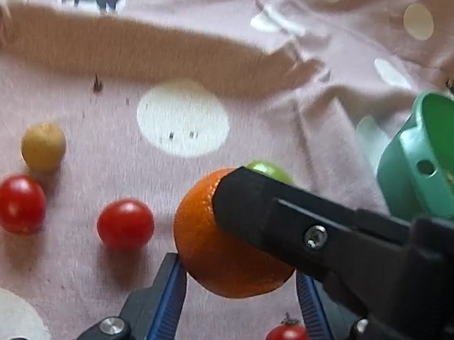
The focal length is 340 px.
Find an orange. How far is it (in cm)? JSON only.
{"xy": [227, 266], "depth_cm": 10.1}
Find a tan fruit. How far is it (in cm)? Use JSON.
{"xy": [42, 145], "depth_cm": 15.5}
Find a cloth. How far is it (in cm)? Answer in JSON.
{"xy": [249, 15], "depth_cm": 34.9}
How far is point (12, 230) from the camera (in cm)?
13.1
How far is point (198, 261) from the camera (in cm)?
10.4
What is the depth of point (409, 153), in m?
0.20
